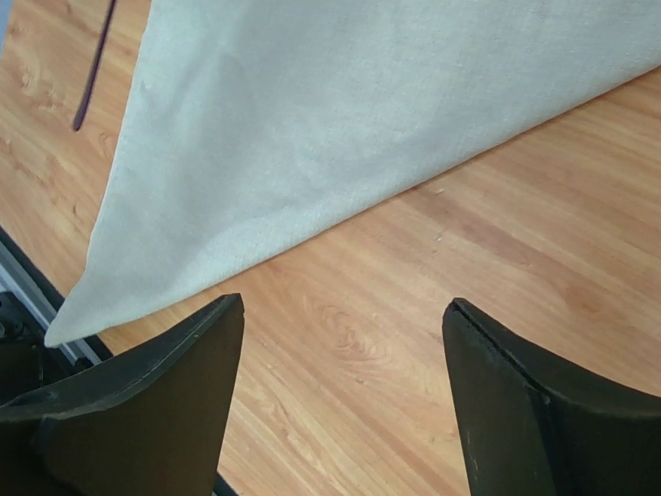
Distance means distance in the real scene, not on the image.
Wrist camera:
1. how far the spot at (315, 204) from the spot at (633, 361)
20.3cm
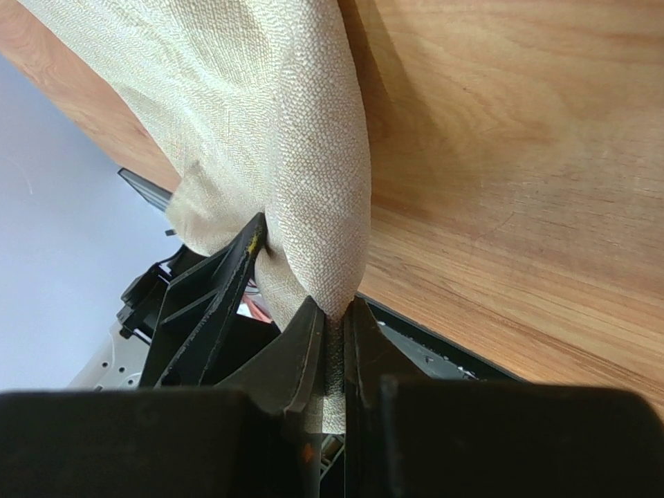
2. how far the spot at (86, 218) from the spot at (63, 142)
12.7cm
